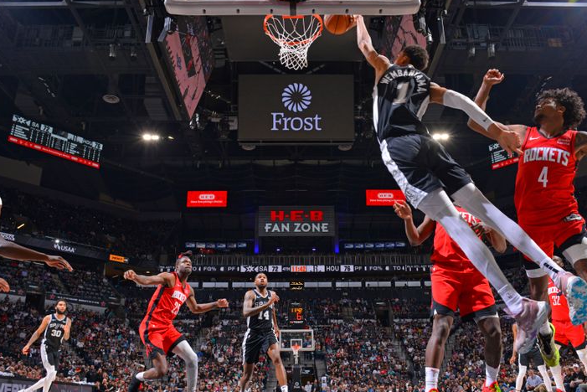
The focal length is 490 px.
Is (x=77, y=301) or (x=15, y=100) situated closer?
(x=15, y=100)

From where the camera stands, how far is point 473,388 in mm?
18782

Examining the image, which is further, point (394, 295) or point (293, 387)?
point (394, 295)

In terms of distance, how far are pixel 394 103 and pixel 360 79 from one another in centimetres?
1639

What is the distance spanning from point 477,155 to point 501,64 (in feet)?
47.8

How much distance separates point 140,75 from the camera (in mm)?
19973

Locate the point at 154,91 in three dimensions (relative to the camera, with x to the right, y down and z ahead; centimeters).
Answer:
(-559, -419, 1987)

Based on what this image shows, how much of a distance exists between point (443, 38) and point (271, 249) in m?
26.6

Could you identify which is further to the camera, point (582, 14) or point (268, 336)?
point (582, 14)

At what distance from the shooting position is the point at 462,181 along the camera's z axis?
11.8 feet

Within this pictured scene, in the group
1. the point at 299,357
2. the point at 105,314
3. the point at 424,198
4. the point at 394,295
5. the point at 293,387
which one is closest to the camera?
the point at 424,198

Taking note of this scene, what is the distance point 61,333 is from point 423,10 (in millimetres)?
11202

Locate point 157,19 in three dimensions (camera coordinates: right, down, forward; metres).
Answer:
(-3.41, -4.41, 12.36)

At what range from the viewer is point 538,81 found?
733 inches

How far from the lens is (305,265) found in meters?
33.6

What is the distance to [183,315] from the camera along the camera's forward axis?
32.0 meters

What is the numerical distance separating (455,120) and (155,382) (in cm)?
1749

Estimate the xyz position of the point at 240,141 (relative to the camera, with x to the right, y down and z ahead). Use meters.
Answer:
(-1.80, -1.87, 16.80)

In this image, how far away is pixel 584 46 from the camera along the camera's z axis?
15906 millimetres

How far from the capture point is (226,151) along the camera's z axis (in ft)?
94.0

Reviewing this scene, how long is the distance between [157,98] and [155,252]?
1671 centimetres

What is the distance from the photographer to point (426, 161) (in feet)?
12.0

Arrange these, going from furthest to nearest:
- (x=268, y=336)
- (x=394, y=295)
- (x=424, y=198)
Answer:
(x=394, y=295)
(x=268, y=336)
(x=424, y=198)
